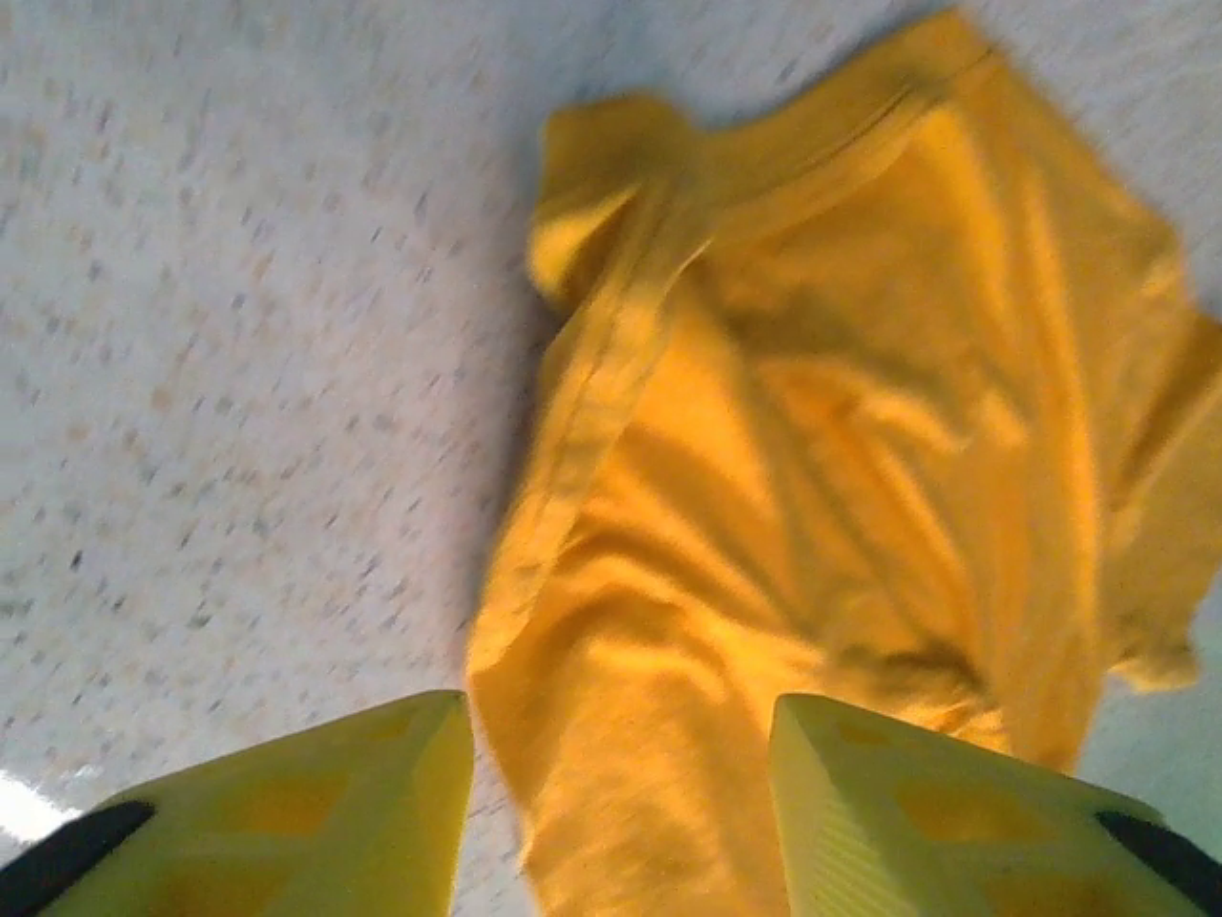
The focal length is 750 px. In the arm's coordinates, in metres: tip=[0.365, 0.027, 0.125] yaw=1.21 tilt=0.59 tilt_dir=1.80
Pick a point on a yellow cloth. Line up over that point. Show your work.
Yellow cloth: at (875, 449)
Where the gripper would land: (407, 529)
Error right in the picture ≈ 0.155 m
Error up in the picture ≈ 0.011 m
Picture right, in the arm's axes = (cos(yaw), sin(yaw)) = (cos(1.21), sin(1.21)) = (0.353, 0.936)
Picture up, in the arm's axes = (-sin(yaw), cos(yaw)) = (-0.936, 0.353)
Move = error right * picture right + error up * picture up = 0.155 * (0.353, 0.936) + 0.011 * (-0.936, 0.353) = (0.044, 0.149) m
Target = tip + move = (0.365, 0.027) + (0.044, 0.149) = (0.409, 0.176) m
Distance to move = sqrt(0.044^2 + 0.149^2) = 0.155 m
Lined up before moving (within 0.02 m)? 0.155 >= 0.02, so no
